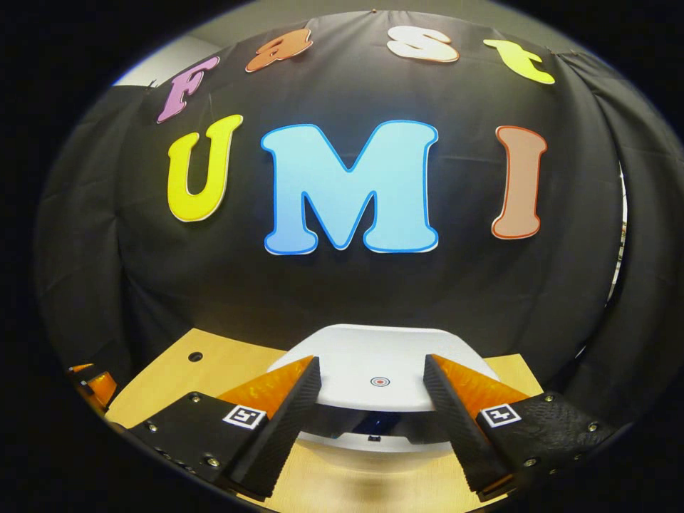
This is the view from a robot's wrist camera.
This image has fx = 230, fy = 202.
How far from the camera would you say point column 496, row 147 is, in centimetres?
It's roughly 33.2 centimetres from the lens.
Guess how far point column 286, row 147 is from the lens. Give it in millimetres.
Looks like 393 millimetres.
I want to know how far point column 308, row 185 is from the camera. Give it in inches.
Its depth is about 15.9 inches.
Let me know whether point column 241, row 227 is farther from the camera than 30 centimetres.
Yes.
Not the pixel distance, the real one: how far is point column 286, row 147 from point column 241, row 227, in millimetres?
Around 213 millimetres.
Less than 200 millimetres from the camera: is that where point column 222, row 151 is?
No.
